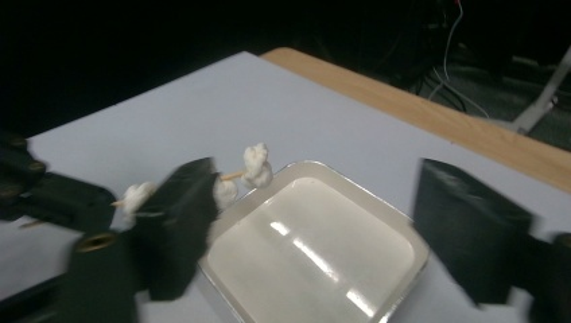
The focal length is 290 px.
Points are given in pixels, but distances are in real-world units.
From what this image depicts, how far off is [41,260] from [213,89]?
0.999ft

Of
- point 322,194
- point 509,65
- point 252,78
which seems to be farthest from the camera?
point 509,65

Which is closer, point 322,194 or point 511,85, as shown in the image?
point 322,194

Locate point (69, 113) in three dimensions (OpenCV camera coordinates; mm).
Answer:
(-683, -155, 921)

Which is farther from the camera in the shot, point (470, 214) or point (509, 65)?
point (509, 65)

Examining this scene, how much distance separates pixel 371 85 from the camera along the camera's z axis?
18.68 inches

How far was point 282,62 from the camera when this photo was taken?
0.556 meters

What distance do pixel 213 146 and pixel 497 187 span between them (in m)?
0.306

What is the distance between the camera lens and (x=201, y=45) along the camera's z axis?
113.1 centimetres

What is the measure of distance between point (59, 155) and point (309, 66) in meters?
0.405

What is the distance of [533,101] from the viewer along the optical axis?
136.9cm

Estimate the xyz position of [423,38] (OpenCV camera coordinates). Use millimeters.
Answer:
(706, -630, 1473)

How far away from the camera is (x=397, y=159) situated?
31.8 centimetres

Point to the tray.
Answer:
(317,248)

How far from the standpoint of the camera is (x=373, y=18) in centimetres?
136.0

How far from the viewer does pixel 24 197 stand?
164 mm

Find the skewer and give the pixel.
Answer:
[232,176]

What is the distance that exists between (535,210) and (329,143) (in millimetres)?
203

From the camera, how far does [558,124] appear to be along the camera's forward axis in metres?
1.287
